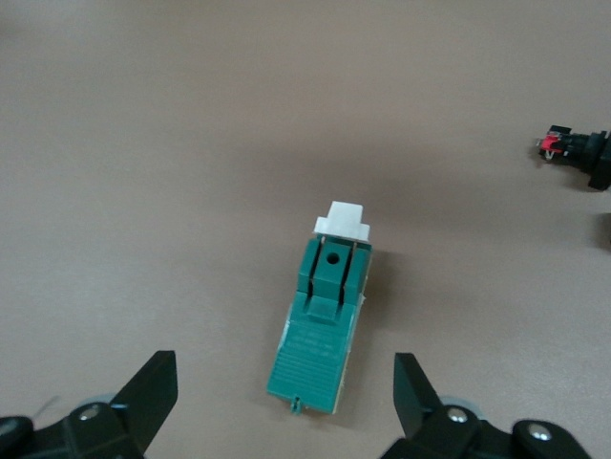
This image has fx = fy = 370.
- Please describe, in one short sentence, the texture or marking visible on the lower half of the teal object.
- The lower half of the teal object bears fine parallel ridges.
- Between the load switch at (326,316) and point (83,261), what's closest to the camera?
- The load switch at (326,316).
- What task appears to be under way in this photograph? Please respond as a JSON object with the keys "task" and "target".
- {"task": "positioning a gripper, apparently to pick up an object", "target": "teal component with a white end"}
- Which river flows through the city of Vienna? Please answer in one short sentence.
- The Danube flows through Vienna.
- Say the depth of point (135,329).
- 289 mm.
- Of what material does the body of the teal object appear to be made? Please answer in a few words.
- Molded plastic
